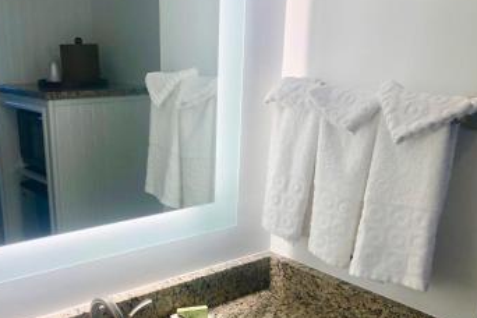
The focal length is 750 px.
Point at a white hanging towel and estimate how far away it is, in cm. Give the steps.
Location: (409, 186)
Endpoints: (387, 281), (428, 94)
Apparent size = sqrt((428 - 387)^2 + (281 - 94)^2) = 191 px
Actual size: about 37.1 cm
Distance from the camera = focal length * actual size / apparent size = 750 * 37.1 / 191 = 145.7 cm
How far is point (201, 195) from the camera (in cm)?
182.7
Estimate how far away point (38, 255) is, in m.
1.570
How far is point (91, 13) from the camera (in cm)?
156.7
